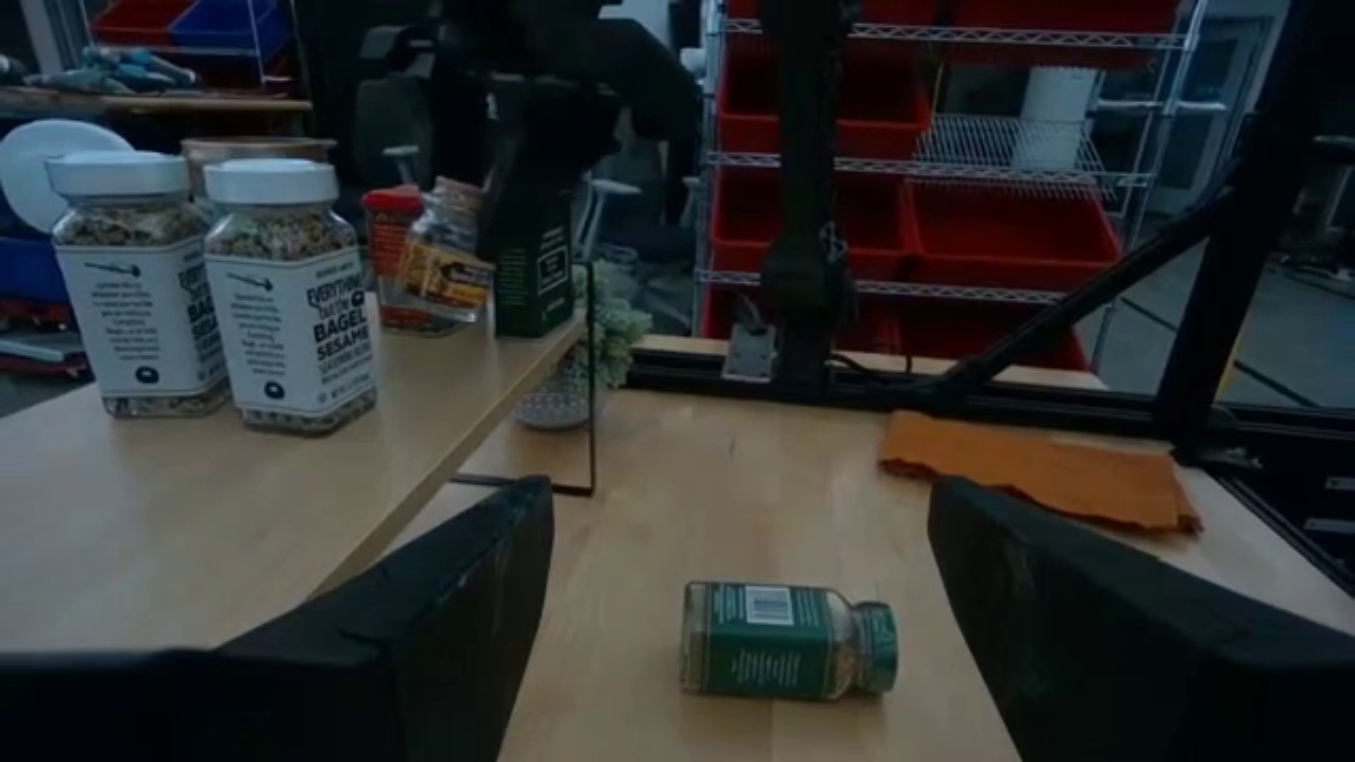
Which side of the green-lidded jar at [784, 642] needs a block so the spice jar at [445, 274] can't slide sideways into it, left or right, from the camera's view?
=> left
Two claims: the green-lidded jar at [784, 642] is to the left of the spice jar at [445, 274], or the green-lidded jar at [784, 642] is to the right of the spice jar at [445, 274], from the camera's view. Which direction appears in the false claim: right or left?
=> left
